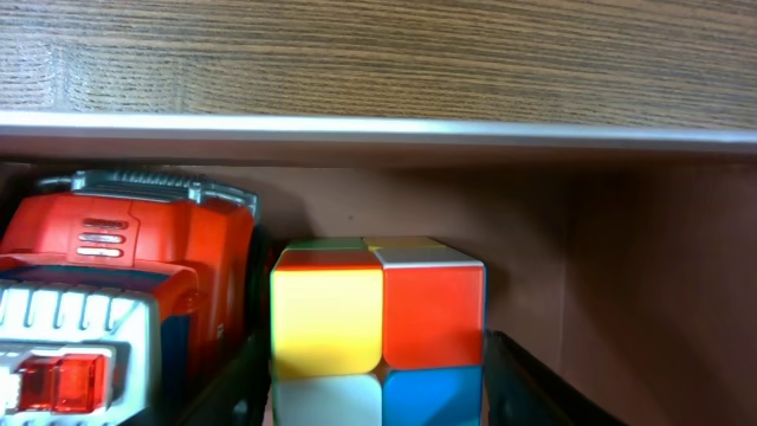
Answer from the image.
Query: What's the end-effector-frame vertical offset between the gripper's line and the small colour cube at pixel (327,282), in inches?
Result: Up 0.8 inches.
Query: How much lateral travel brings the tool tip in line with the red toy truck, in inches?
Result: Left 2.1 inches.
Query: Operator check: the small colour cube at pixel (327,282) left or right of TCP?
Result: Left.
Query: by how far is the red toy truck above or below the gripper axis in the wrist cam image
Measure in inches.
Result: Up 1.2 inches.
